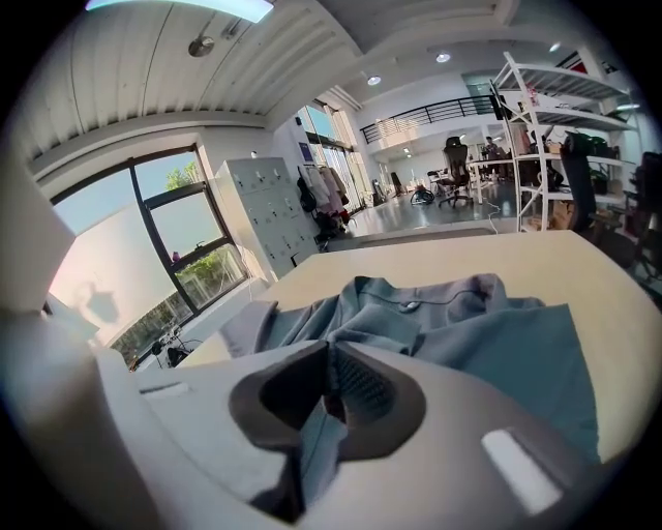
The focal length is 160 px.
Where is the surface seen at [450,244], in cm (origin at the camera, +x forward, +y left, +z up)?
(37.2, -32.9, 5.8)

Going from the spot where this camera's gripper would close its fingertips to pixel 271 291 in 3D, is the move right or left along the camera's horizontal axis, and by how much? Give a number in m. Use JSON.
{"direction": "left", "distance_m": 0.201}

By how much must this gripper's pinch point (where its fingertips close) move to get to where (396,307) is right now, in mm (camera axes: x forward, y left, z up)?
(142, -116, -19)

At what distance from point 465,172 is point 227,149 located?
149.87 inches

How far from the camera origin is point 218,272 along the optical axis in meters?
1.965

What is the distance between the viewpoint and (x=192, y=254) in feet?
5.234

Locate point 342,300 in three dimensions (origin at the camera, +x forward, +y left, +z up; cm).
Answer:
(28.7, -2.0, -6.6)

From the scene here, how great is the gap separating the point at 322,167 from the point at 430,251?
323.7 cm

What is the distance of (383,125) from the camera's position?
4.965m

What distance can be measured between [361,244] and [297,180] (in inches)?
67.65

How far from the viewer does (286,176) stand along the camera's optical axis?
2012 mm

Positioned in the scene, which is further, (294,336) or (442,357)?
(294,336)

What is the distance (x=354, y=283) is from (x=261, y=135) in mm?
3162

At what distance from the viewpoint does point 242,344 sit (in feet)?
0.926

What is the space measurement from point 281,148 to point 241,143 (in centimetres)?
82.3

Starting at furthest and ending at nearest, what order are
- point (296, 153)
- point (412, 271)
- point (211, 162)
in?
point (296, 153)
point (211, 162)
point (412, 271)

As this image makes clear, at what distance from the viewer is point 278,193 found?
1903 mm

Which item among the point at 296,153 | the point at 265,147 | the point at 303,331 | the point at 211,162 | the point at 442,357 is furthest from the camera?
the point at 296,153

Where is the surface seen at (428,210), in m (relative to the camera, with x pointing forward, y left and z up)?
(2.712, -1.913, 1.094)

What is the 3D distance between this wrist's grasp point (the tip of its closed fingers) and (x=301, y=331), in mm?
163

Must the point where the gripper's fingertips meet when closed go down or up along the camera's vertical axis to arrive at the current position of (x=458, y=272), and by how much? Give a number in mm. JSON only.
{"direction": "up", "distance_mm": 39}

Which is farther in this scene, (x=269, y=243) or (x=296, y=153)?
(x=296, y=153)

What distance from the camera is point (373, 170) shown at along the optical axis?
5710 millimetres

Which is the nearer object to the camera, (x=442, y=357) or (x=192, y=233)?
(x=442, y=357)

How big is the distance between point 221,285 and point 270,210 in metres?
1.299

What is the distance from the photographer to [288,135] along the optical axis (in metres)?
2.562

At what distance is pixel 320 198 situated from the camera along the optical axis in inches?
107.61
